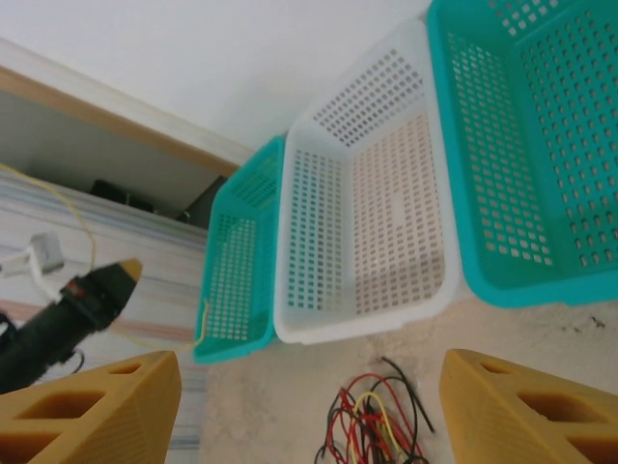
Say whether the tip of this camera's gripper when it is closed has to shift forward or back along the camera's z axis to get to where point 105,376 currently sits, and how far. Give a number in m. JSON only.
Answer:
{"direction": "back", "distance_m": 0.017}

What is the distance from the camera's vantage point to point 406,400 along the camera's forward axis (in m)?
0.420

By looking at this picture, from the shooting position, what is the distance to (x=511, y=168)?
35.4cm

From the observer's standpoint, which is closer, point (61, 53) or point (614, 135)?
point (614, 135)

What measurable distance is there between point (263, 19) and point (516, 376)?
21.88 inches

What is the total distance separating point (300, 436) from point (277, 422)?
0.209 ft

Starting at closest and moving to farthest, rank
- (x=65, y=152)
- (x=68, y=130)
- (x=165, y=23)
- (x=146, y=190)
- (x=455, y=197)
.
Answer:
1. (x=455, y=197)
2. (x=165, y=23)
3. (x=68, y=130)
4. (x=65, y=152)
5. (x=146, y=190)

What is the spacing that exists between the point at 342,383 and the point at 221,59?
1.666ft

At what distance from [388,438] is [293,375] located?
21.3 cm

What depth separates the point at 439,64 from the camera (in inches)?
14.77

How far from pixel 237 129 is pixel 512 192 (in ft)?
1.778

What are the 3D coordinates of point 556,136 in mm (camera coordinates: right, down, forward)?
(241, -90, 364)

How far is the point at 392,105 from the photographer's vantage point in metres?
0.536

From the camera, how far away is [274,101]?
2.198ft

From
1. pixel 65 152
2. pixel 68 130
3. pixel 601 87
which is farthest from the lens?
pixel 65 152

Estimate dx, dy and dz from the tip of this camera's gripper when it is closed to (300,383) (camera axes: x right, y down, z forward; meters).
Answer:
(-0.010, 0.198, 0.480)

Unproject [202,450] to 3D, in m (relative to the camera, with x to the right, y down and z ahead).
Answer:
(-0.211, 0.446, 0.761)

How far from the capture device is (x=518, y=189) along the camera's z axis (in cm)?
34.5

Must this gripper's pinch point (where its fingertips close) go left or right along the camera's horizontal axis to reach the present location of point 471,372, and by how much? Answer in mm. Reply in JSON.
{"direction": "right", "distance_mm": 33}

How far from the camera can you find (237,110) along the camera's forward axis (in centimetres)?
69.4

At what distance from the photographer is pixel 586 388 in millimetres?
72

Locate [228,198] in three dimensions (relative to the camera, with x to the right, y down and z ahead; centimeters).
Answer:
(-16.3, -6.4, 79.1)

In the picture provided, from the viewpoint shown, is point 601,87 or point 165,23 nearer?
point 601,87

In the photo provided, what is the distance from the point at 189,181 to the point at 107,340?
2.912 meters

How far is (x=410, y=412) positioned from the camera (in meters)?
0.411

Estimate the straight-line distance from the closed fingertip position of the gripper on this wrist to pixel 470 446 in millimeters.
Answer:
39

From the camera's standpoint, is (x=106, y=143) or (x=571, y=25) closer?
(x=571, y=25)
